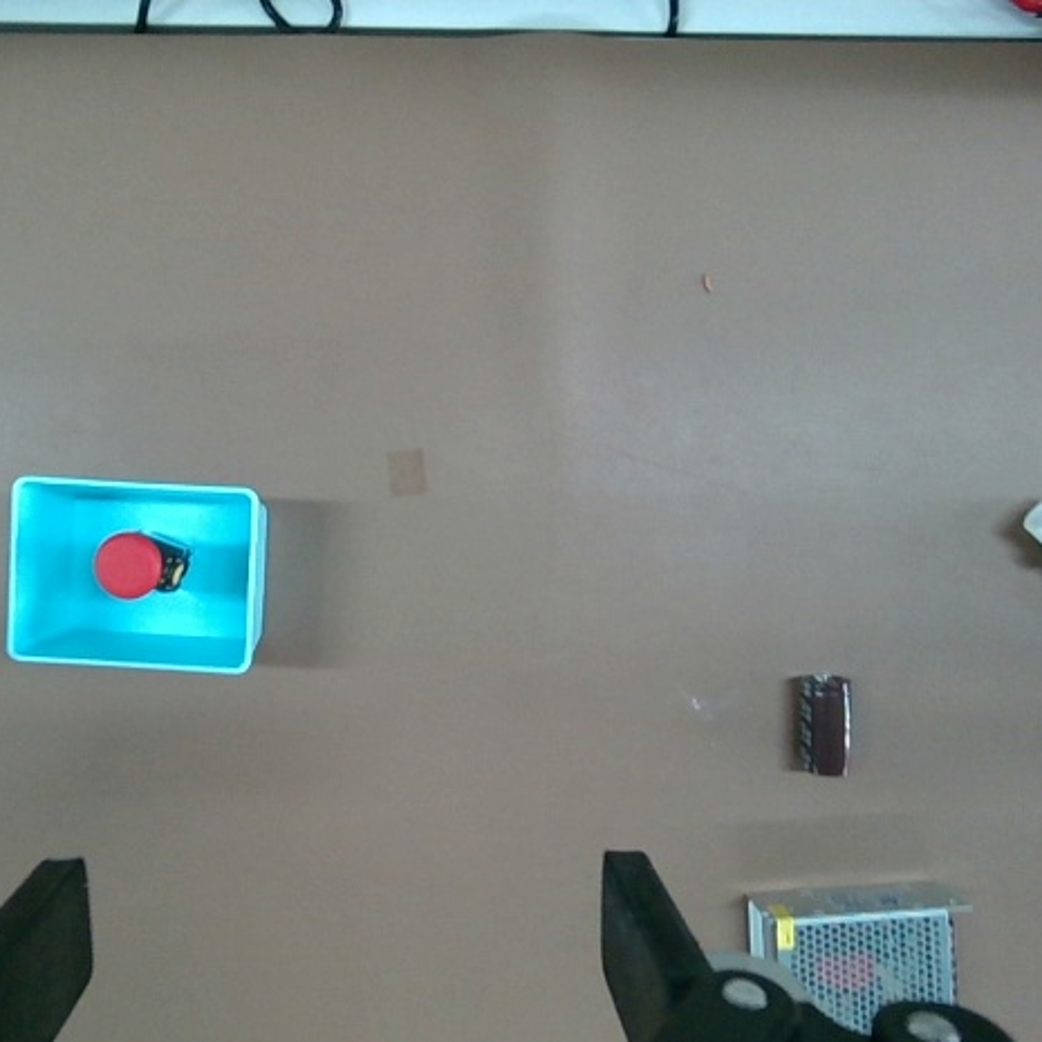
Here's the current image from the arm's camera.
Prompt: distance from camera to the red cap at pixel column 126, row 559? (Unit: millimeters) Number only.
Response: 495

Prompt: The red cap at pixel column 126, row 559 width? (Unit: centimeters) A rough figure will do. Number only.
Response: 4

